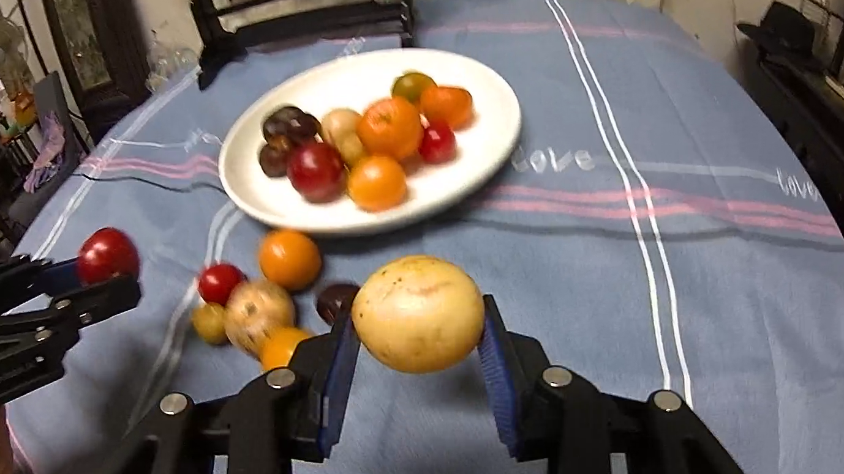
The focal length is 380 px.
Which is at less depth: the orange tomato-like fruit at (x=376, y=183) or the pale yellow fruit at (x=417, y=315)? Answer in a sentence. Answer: Checking the orange tomato-like fruit at (x=376, y=183) against the pale yellow fruit at (x=417, y=315), the one with less depth is the pale yellow fruit.
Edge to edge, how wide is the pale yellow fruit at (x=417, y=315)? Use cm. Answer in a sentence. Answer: The real-world width of the pale yellow fruit at (x=417, y=315) is close to 3.6 centimeters.
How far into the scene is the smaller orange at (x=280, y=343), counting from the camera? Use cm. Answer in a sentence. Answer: The camera is separated from the smaller orange at (x=280, y=343) by 16.4 centimeters.
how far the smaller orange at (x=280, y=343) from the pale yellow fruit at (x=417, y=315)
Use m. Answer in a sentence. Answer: The distance from the smaller orange at (x=280, y=343) to the pale yellow fruit at (x=417, y=315) is 0.100 meters.
